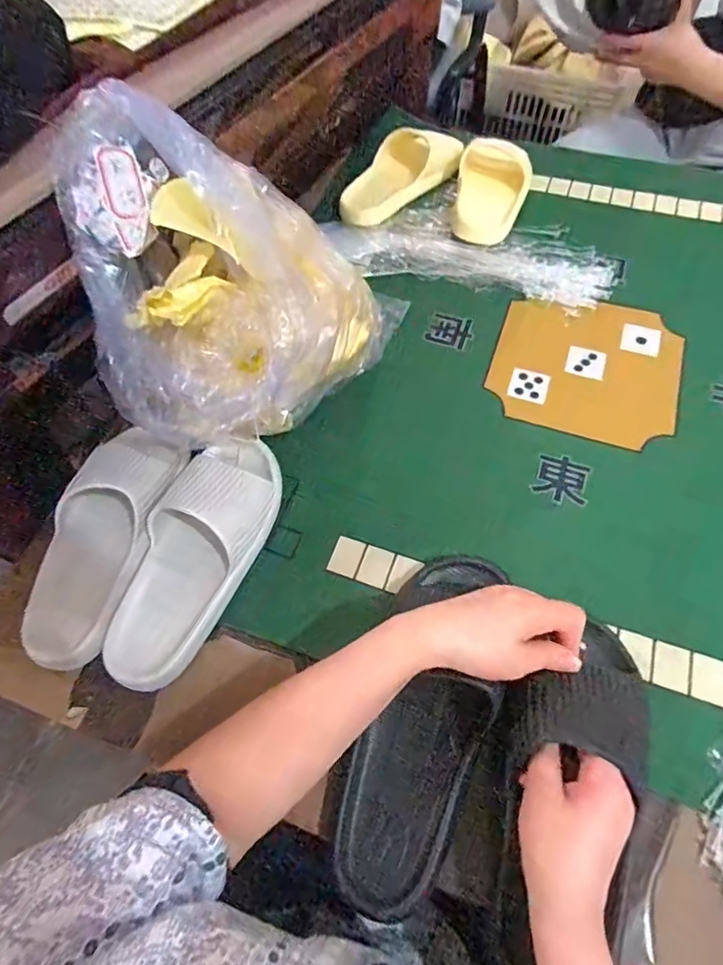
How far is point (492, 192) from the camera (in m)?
0.714
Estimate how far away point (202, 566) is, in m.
0.473
